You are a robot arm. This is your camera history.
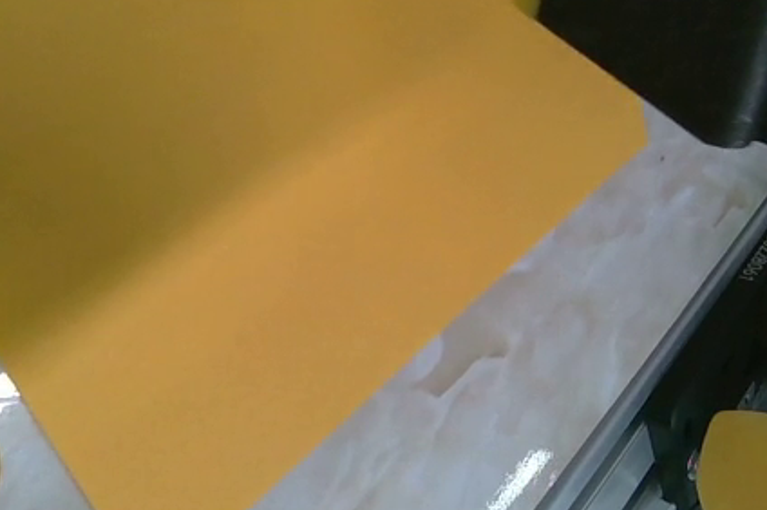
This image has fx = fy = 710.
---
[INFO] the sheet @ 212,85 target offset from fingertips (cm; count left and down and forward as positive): 2.5, -3.1, 5.4
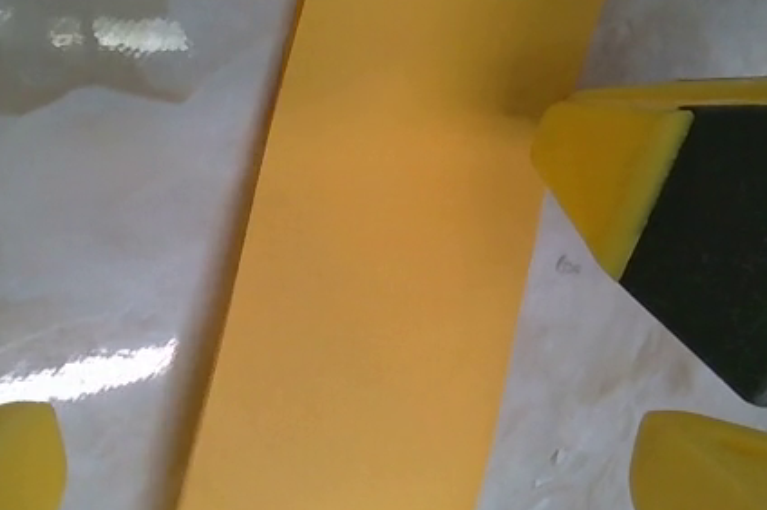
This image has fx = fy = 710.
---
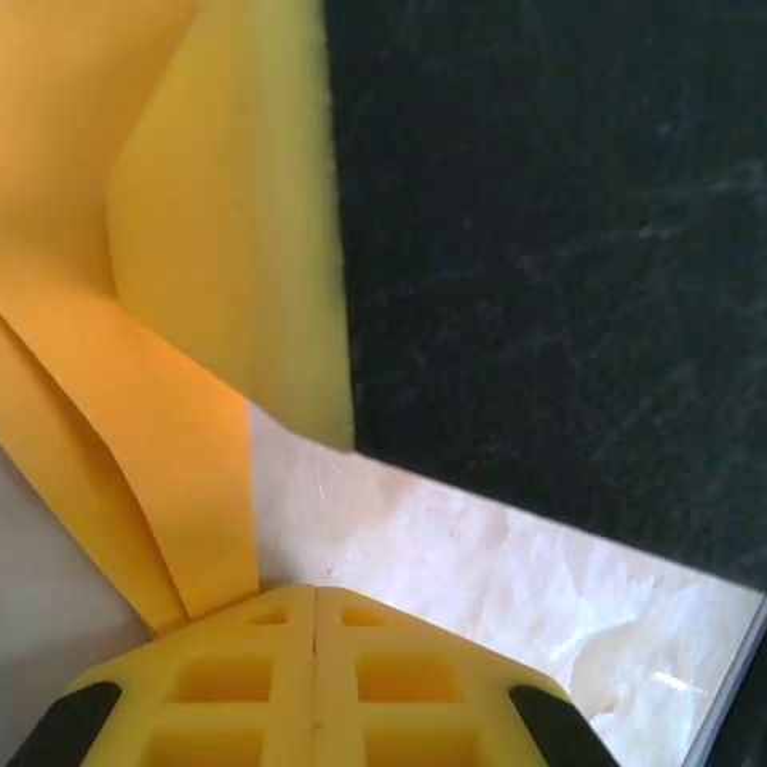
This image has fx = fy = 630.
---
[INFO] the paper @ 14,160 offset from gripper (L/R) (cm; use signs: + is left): 3.1
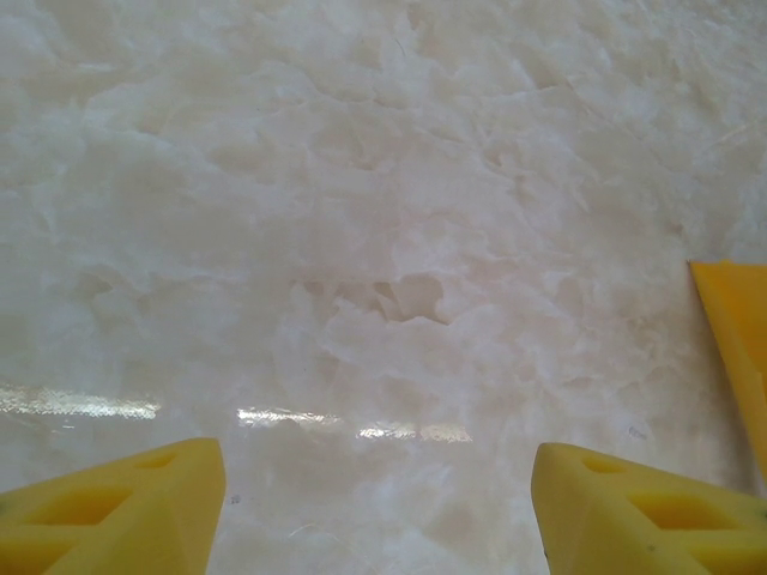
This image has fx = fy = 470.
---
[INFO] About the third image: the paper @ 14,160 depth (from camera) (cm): 6.3
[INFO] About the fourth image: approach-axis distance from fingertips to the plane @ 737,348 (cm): 17.8
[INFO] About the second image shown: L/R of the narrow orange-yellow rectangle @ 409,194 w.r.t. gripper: right
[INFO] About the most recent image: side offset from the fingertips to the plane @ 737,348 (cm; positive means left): -22.4
